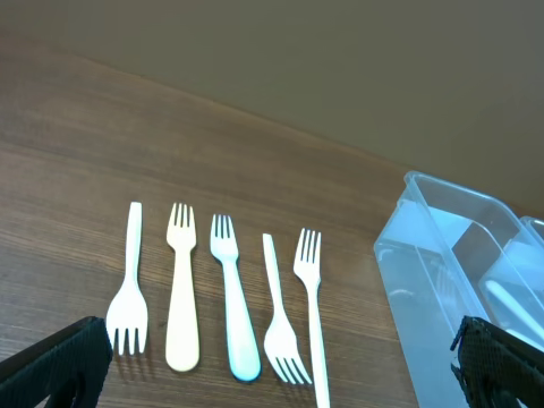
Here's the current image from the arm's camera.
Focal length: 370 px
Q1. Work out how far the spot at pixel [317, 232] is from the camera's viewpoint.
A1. It's 40.5 cm away.

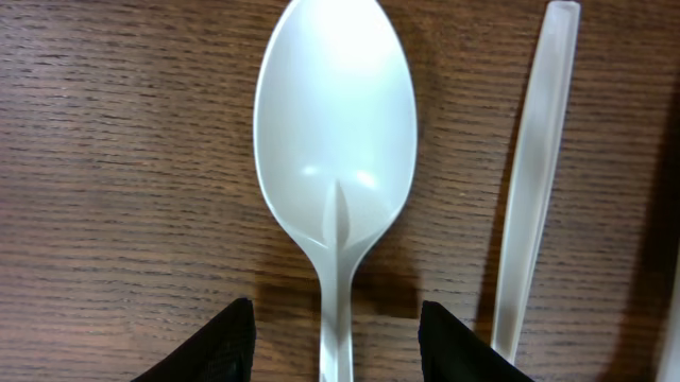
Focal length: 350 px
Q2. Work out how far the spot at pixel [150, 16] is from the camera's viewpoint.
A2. It's 8.1 cm away.

